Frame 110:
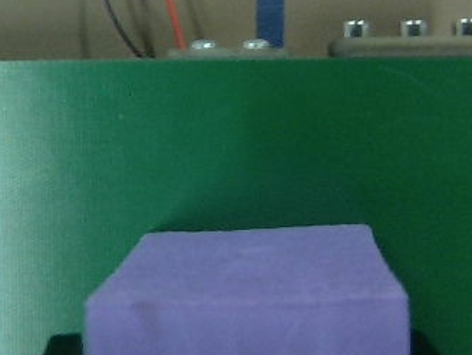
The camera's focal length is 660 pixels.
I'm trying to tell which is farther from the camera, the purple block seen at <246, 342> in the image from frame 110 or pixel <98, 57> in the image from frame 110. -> Pixel <98, 57> in the image from frame 110.
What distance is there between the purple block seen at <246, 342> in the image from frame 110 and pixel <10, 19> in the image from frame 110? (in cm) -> 16.8 cm.
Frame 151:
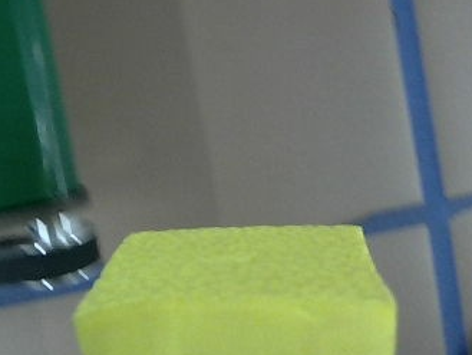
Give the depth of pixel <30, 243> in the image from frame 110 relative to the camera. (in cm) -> 18.5 cm.
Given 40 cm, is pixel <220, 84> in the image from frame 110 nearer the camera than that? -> Yes.
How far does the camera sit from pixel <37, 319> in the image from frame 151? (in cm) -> 29.4 cm.
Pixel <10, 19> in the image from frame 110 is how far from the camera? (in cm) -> 24.5 cm.
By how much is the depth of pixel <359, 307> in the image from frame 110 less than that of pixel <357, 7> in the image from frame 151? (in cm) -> 14.7 cm.
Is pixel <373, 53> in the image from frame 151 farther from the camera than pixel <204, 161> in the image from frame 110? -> Yes.
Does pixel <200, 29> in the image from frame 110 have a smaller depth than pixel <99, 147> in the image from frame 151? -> Yes.
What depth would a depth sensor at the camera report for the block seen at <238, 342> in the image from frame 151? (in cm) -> 13.0 cm.
